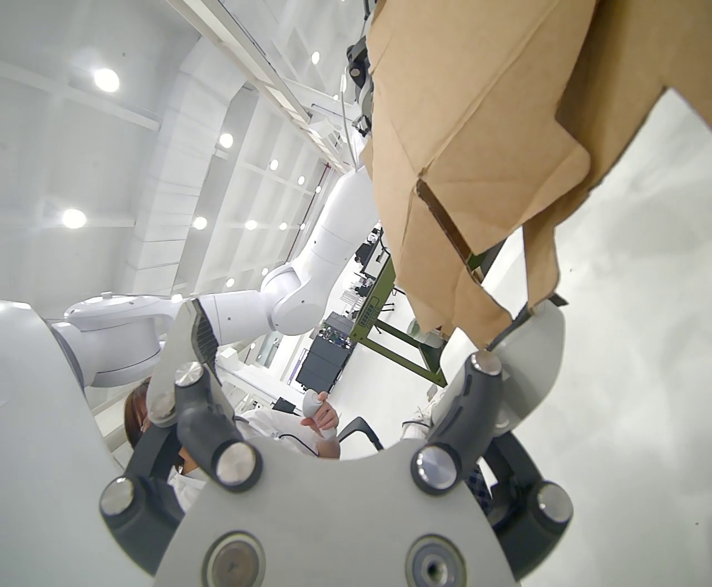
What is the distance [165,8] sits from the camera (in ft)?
9.839

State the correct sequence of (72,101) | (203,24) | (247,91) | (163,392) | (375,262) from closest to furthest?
1. (163,392)
2. (375,262)
3. (72,101)
4. (203,24)
5. (247,91)

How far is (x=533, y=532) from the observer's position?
2.23 inches

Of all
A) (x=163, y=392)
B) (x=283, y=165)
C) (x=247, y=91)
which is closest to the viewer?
(x=163, y=392)

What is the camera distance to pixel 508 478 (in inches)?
2.90

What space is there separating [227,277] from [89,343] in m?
5.772

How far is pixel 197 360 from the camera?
88mm

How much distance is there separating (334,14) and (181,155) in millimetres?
3591

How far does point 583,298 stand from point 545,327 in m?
0.268

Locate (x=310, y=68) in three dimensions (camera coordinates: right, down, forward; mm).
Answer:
(-598, -3846, 4544)

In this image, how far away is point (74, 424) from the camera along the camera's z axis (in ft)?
0.738

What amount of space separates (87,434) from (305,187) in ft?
22.118

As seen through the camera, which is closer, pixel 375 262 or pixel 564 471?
pixel 564 471

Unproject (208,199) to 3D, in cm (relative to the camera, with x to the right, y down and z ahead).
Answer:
(-246.2, -153.5, 477.1)

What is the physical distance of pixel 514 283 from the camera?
41.0 cm

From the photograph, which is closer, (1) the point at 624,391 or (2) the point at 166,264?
(1) the point at 624,391

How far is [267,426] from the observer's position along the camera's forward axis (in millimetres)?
751

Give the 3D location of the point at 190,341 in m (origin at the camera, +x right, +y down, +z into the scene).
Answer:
(-0.054, 0.020, 0.093)

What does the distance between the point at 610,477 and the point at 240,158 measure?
547.0cm

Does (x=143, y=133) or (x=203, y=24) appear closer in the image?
(x=203, y=24)

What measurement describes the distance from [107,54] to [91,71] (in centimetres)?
27.6

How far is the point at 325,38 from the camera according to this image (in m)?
4.419

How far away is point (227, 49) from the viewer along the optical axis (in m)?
3.535
